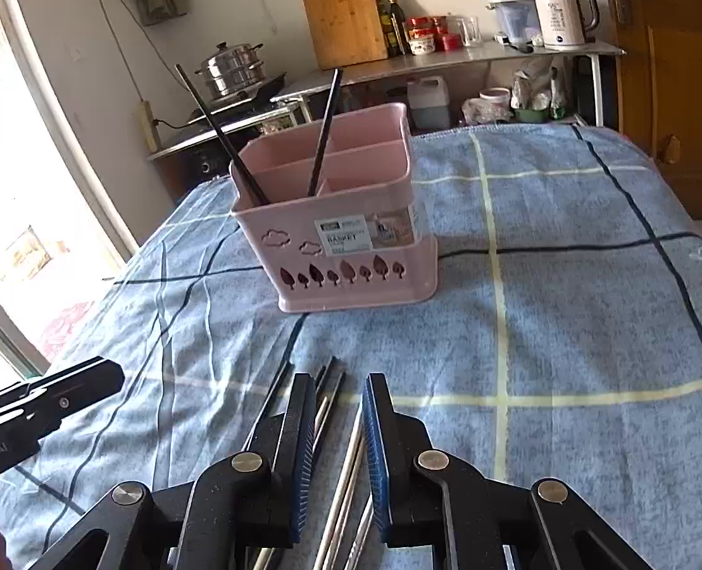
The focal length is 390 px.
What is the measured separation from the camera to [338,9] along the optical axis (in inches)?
50.82

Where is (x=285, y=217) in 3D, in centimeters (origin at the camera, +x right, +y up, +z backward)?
(-4.9, 5.1, -28.9)

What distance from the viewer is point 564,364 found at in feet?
0.740

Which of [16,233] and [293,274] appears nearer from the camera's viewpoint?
[293,274]

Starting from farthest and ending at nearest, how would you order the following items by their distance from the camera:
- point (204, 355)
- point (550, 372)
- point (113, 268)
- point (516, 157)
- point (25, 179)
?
point (25, 179)
point (113, 268)
point (516, 157)
point (204, 355)
point (550, 372)

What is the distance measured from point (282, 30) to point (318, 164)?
1.601 metres

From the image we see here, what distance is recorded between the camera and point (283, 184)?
1.050 ft

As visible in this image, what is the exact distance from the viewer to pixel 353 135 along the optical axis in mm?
325

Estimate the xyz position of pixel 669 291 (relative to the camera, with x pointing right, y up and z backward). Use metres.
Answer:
(0.250, -0.004, -0.230)

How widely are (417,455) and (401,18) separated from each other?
163.0 cm

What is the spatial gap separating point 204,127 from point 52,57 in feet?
2.385

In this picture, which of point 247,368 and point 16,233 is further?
point 16,233

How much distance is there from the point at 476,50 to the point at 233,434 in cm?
134.9

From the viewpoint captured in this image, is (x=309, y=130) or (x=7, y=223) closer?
(x=309, y=130)

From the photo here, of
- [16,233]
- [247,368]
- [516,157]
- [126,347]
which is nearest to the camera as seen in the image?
[247,368]

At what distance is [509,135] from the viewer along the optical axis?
506mm

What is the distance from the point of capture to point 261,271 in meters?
0.413

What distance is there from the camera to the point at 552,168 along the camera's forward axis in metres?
0.413

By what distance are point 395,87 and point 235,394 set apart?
1479 millimetres

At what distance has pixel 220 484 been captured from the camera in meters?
0.068

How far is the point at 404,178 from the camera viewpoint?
0.840 feet

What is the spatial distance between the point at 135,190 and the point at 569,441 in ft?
5.442

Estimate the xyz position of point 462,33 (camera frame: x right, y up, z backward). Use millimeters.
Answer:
(441, 975, -1240)
